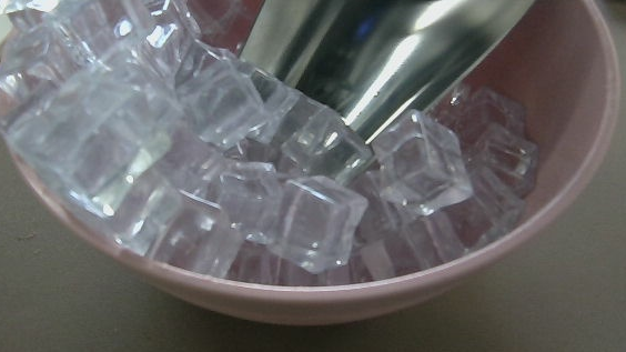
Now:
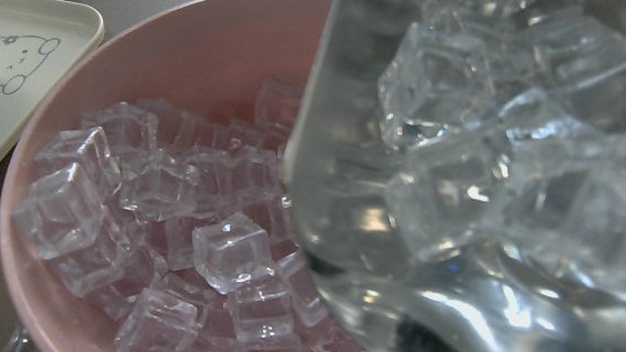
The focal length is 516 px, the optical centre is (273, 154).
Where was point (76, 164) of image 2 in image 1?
moved
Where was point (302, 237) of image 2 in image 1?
moved
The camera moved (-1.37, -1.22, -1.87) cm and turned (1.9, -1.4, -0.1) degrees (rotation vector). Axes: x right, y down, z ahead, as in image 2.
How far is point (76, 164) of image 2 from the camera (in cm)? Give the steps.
Same point in image 1: it moved, so can't triangulate
Depth by eye ≈ 19.5 cm
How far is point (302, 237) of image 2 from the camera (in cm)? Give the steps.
Same point in image 1: it moved, so can't triangulate
Depth by eye ≈ 14.6 cm
